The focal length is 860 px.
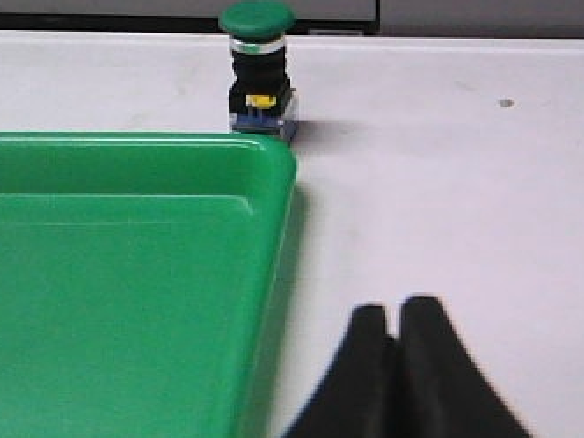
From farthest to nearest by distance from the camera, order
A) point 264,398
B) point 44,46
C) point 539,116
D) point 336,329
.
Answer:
point 44,46, point 539,116, point 336,329, point 264,398

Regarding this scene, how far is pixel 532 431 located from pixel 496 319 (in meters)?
0.06

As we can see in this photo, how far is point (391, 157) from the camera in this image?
0.46 metres

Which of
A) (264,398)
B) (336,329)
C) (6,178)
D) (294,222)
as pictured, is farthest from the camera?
(6,178)

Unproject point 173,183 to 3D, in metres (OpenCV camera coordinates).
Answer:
(-0.059, -0.018, 0.443)

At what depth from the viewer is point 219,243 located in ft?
1.36

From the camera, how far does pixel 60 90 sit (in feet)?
1.79

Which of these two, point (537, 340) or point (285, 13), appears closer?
point (537, 340)

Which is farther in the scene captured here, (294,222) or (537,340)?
(294,222)

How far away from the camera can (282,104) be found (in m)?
0.46

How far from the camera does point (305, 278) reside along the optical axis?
389 millimetres

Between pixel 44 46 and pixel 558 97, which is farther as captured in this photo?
pixel 44 46

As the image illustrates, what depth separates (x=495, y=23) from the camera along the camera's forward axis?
0.58 m

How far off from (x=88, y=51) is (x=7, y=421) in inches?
12.28

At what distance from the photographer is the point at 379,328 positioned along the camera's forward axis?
105 mm

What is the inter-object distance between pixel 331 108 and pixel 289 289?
0.16m

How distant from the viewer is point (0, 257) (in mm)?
414

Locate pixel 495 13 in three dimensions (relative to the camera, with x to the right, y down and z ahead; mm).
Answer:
(139, -141, 577)

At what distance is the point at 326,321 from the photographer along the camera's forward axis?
0.37 meters

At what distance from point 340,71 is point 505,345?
252mm

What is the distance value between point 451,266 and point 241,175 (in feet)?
0.38

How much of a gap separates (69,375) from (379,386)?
281 millimetres

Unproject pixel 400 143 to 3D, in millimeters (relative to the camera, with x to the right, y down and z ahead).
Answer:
(59, -41, 474)
